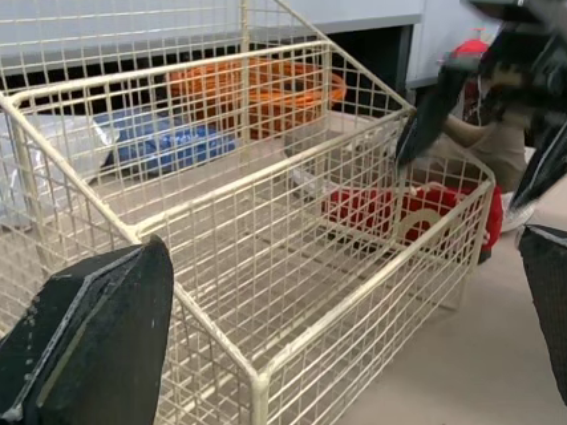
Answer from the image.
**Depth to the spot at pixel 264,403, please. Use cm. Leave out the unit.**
19.1

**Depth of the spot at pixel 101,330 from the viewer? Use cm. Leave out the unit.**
6.6

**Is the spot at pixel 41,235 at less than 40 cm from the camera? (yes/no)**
yes

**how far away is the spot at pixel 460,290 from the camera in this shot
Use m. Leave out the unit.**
0.402

